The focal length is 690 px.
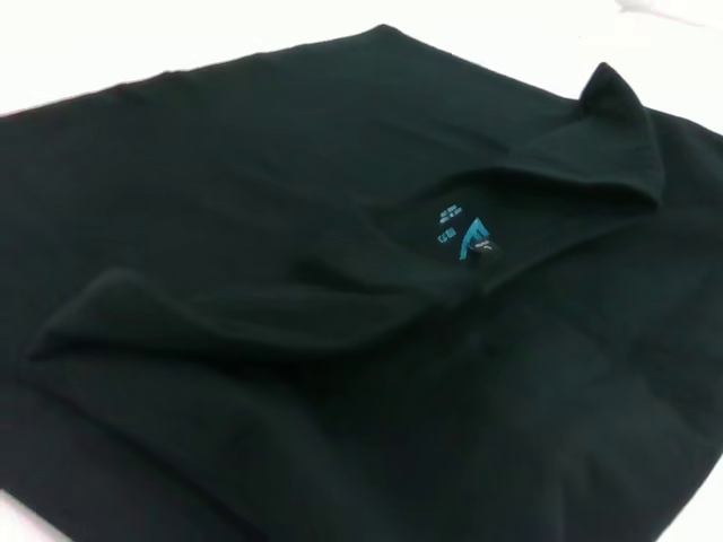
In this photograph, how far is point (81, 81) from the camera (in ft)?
1.587

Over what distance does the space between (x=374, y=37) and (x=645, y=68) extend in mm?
264

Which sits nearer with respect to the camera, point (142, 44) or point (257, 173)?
point (257, 173)

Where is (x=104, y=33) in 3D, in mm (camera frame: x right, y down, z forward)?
(-202, -197, 564)

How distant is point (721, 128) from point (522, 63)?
17.2 cm

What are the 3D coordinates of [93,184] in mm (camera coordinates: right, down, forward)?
(-146, -51, 387)

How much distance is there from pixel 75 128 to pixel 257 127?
0.362 feet

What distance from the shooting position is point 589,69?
0.626 m

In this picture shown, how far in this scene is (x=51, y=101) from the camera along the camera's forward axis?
0.454 m

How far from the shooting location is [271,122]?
0.455 m

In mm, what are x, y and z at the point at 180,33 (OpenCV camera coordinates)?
(-146, -204, 583)

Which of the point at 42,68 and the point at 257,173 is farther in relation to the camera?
the point at 42,68

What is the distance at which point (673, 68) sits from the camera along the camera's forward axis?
656mm

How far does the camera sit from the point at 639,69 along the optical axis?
25.35 inches

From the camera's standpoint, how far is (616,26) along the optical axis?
750 millimetres

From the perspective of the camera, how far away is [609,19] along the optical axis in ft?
2.519

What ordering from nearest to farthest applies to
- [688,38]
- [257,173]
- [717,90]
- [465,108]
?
[257,173] < [465,108] < [717,90] < [688,38]

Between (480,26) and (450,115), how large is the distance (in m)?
0.261

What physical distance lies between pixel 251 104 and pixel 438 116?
130 millimetres

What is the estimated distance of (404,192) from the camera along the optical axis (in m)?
0.410

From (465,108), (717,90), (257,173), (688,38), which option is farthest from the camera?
(688,38)

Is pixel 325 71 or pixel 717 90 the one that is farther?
pixel 717 90

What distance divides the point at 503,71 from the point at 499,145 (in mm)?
167
